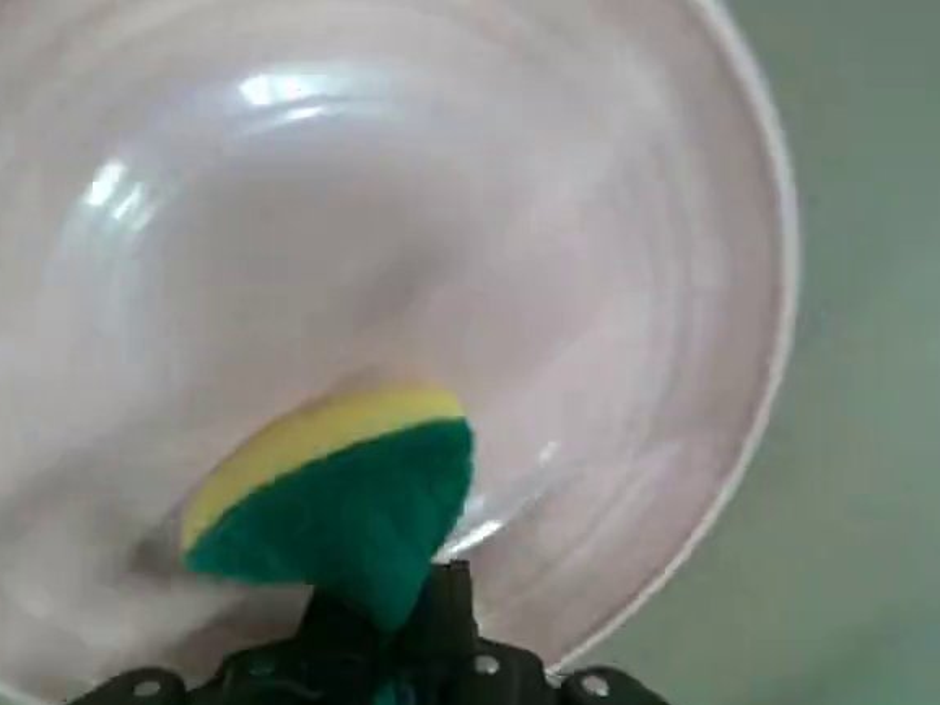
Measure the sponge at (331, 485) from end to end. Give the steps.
Actual size ≈ 5.5 cm
Endpoints: (233, 454), (455, 524)
Size in pixels = √((455 − 233)² + (524 − 454)²) = 233 px
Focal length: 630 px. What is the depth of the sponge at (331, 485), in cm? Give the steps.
Depth = focal length × actual size ÷ size in pixels = 630 × 5.5 ÷ 233 = 14.9 cm
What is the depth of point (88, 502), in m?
0.142
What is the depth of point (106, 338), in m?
0.131
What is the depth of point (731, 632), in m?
0.236
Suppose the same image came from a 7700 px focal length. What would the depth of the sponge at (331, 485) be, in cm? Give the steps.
Depth = focal length × actual size ÷ size in pixels = 7700 × 5.5 ÷ 233 = 181.8 cm
